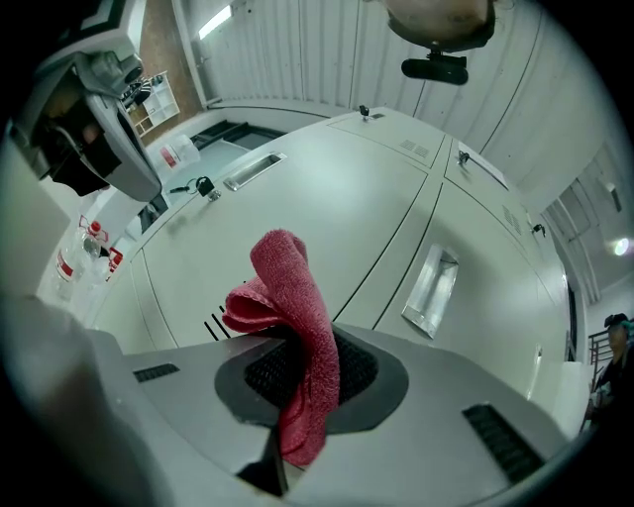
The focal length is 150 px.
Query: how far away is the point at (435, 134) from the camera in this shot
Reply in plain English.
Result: It's roughly 34.6 centimeters from the lens.
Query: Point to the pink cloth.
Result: (295, 317)
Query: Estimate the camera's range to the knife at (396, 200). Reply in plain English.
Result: I'd need a view that shows the knife, and this one doesn't.
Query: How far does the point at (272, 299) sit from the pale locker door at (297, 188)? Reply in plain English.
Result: Straight line: 15.4 centimeters.
